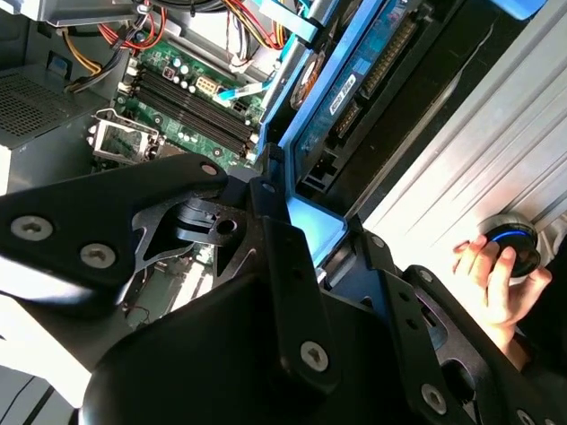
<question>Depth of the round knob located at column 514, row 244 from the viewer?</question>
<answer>40.8 cm</answer>
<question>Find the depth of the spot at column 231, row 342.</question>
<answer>6.6 cm</answer>
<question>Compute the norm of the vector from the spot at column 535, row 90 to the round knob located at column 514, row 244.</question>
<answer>17.0 cm</answer>
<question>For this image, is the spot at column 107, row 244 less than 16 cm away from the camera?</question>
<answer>yes</answer>
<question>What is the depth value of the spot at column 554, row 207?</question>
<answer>42.2 cm</answer>
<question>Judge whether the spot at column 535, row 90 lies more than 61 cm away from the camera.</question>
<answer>no</answer>
